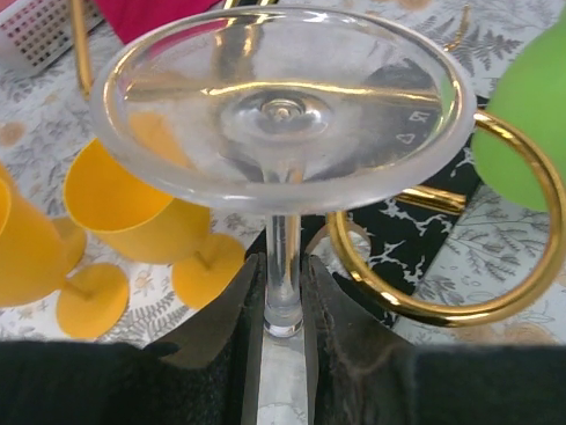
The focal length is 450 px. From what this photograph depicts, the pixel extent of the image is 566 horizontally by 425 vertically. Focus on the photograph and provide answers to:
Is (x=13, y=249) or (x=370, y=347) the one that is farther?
(x=13, y=249)

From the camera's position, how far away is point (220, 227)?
1.462 feet

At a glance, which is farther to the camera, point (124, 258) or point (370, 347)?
point (124, 258)

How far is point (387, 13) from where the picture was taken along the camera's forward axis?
53.6 centimetres

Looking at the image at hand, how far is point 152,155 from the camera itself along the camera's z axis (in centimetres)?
9.8

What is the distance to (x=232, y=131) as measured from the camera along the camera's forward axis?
11.4 centimetres

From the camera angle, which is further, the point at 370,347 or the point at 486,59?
the point at 486,59

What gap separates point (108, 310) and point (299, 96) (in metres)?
0.365

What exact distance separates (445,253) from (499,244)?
0.149 ft

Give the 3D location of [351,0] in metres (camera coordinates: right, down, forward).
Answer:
(0.085, -0.264, 0.559)

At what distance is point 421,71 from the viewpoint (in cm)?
12.5

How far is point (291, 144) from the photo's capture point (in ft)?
0.363

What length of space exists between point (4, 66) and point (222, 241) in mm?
460

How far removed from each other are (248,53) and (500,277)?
31.6 centimetres

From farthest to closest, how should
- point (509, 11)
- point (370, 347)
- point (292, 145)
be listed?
point (509, 11), point (292, 145), point (370, 347)

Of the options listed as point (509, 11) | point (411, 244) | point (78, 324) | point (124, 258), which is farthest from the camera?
point (509, 11)

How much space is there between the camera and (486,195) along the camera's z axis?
403 mm

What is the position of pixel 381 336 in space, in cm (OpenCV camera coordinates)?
(1.8, 2.2, 8.2)

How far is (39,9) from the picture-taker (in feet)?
1.765

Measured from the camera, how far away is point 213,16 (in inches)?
5.76

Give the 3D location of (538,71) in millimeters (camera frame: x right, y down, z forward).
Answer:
(128, -71, 223)

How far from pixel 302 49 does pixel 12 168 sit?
522 mm

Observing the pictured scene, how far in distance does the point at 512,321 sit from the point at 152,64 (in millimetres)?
336
